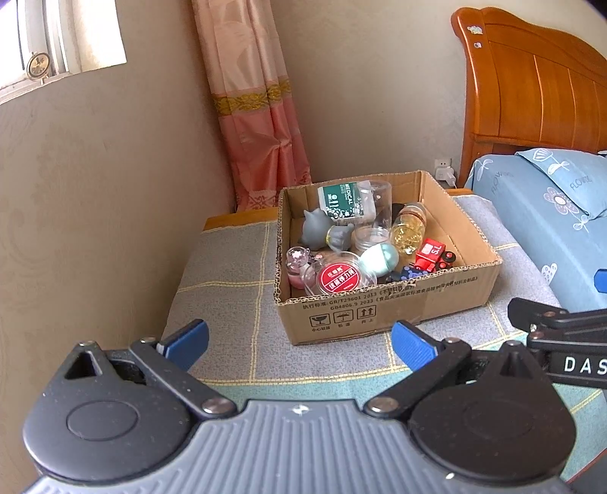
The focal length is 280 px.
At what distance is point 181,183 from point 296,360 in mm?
449

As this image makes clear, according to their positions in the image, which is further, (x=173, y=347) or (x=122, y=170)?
(x=122, y=170)

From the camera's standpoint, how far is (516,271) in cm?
33.3

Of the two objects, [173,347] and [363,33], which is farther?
[363,33]

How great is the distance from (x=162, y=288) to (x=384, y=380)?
387mm

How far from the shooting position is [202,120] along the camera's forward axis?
26.29 inches

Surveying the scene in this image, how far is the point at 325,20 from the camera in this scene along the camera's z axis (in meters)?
0.763

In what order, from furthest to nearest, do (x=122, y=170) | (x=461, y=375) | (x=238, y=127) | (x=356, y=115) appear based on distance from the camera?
1. (x=356, y=115)
2. (x=238, y=127)
3. (x=122, y=170)
4. (x=461, y=375)

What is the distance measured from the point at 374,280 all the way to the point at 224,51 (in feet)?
2.204

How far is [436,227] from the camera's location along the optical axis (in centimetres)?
41.0

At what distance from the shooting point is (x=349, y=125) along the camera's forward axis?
103.8 cm

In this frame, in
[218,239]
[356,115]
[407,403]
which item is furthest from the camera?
[356,115]

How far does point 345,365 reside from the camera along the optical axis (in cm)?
28.4

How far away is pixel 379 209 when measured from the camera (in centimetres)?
38.5

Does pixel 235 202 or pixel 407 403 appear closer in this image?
pixel 407 403

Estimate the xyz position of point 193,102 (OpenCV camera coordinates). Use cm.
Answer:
(-27.4, -39.2, 61.0)

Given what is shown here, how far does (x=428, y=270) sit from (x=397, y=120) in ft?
3.061

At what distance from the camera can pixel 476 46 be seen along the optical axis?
66.6 centimetres

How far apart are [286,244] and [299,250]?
54 millimetres

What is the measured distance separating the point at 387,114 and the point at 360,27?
0.377 metres

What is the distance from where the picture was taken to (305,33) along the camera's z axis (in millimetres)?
799

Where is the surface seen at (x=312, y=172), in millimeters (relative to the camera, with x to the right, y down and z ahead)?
(51, -354, 1170)

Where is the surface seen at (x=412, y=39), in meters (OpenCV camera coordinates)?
(0.426, -0.821, 0.781)
